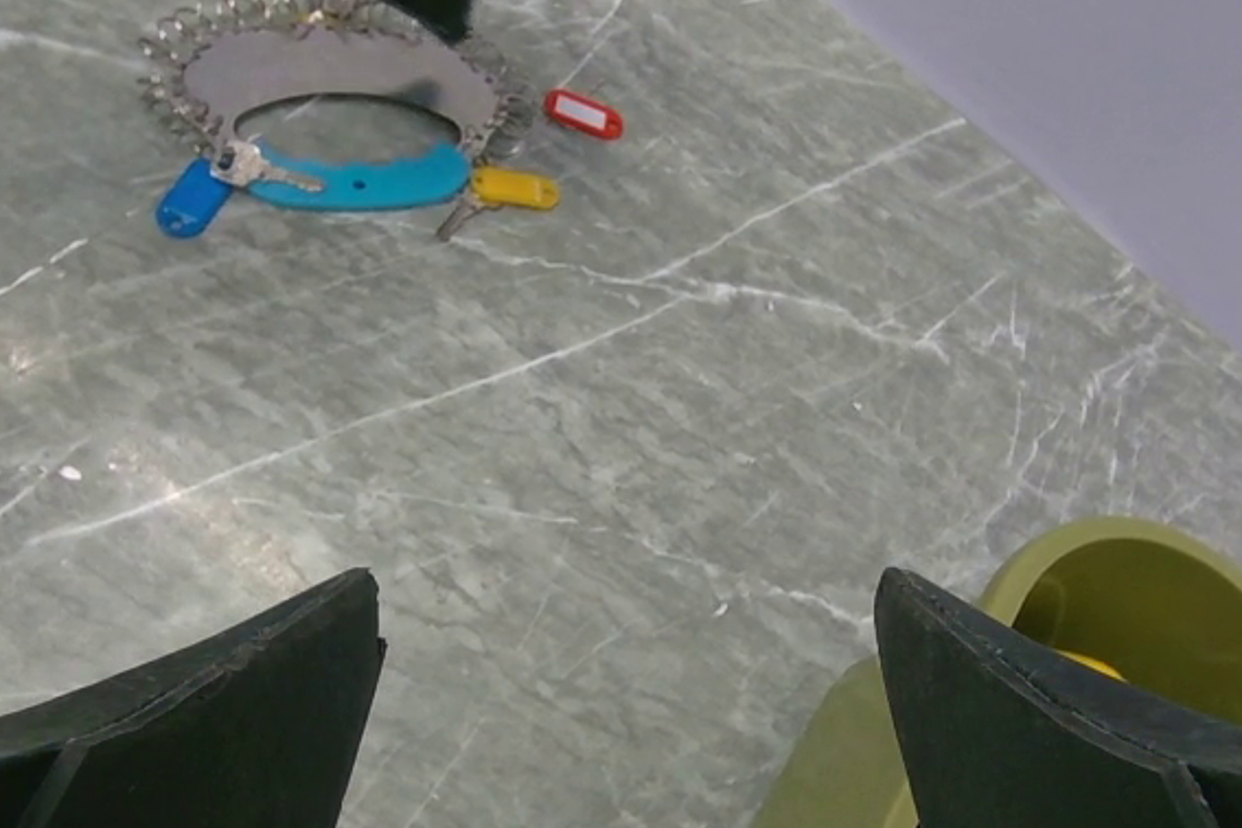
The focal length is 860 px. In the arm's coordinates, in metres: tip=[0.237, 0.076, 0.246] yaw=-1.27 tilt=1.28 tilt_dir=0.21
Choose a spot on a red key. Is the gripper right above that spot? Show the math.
Red key: at (568, 108)
Spot straight below the gripper: (482, 736)
Gap right in the image ≈ 0.021 m
Gap up in the image ≈ 0.359 m
Image right, in the arm's axes = (cos(yaw), sin(yaw)) = (cos(-1.27), sin(-1.27)) = (0.296, -0.955)
Image up, in the arm's axes = (-sin(yaw), cos(yaw)) = (0.955, 0.296)
Move = gap right × image right + gap up × image up = 0.021 × (0.296, -0.955) + 0.359 × (0.955, 0.296) = (0.349, 0.086) m
Goal = tip + move = (0.237, 0.076) + (0.349, 0.086) = (0.586, 0.162) m
Length of the move = √(0.349² + 0.086²) = 0.359 m
Lined up (within 0.02 m)? 0.359 ≥ 0.02, so no
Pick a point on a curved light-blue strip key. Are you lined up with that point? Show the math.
Curved light-blue strip key: at (423, 180)
Spot straight below the gripper: (482, 736)
Gap right in the image ≈ -0.054 m
Gap up in the image ≈ 0.285 m
Image right, in the arm's axes = (cos(yaw), sin(yaw)) = (cos(-1.27), sin(-1.27)) = (0.296, -0.955)
Image up, in the arm's axes = (-sin(yaw), cos(yaw)) = (0.955, 0.296)
Move = gap right × image right + gap up × image up = -0.054 × (0.296, -0.955) + 0.285 × (0.955, 0.296) = (0.256, 0.136) m
Goal = tip + move = (0.237, 0.076) + (0.256, 0.136) = (0.493, 0.212) m
Length of the move = √(0.256² + 0.136²) = 0.290 m
Lined up (within 0.02 m)? 0.290 ≥ 0.02, so no
